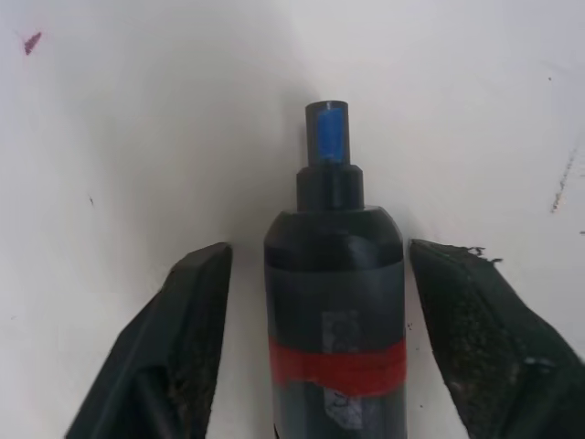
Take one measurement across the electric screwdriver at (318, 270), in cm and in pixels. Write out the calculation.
True size: about 3.3 cm
Opposite edges: (264, 272), (403, 268)
Apparent size = sqrt((403 - 264)^2 + (272 - 268)^2) = 139 px
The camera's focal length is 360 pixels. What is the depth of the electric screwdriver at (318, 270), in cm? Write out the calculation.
Depth = focal length * true size / apparent size = 360 * 3.3 / 139 = 8.5 cm
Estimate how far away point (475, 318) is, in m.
0.07
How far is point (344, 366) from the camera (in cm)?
7.8
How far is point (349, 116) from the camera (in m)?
0.09
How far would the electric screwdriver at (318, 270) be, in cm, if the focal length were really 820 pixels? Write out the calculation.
Depth = focal length * true size / apparent size = 820 * 3.3 / 139 = 19.5 cm
